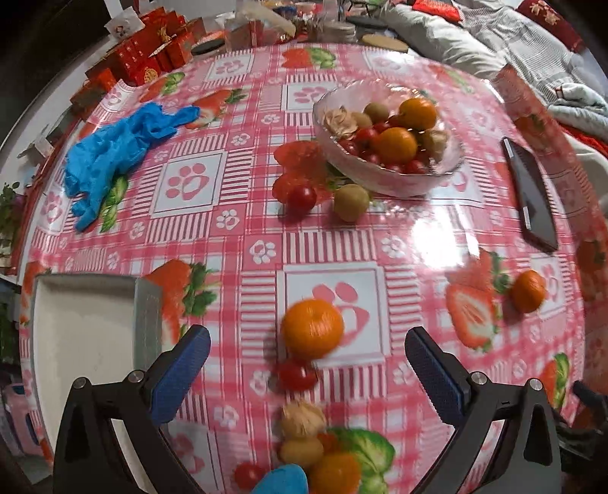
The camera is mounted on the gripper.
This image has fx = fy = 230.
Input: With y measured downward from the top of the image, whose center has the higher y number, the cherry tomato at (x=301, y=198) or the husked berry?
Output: the husked berry
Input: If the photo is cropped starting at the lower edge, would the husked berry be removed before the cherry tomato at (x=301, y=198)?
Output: yes
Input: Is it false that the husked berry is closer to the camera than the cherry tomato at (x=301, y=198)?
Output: no
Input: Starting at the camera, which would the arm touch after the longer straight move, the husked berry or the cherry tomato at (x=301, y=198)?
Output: the cherry tomato
